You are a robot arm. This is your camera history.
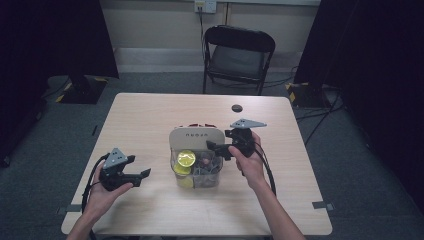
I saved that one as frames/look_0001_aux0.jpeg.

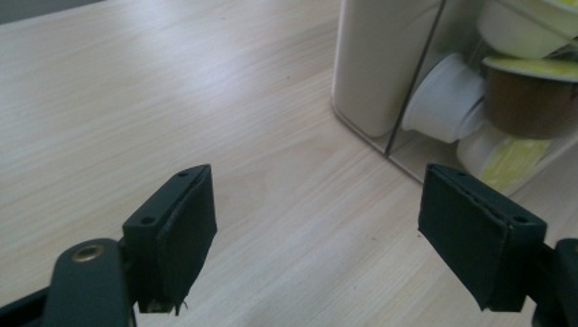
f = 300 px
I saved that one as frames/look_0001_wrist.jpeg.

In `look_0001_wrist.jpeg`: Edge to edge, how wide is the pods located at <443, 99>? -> 3.4 centimeters
